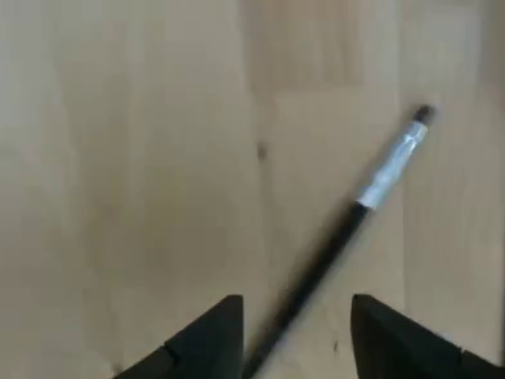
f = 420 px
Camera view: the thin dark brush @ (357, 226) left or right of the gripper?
right

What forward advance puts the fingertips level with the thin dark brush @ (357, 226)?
3.1 cm

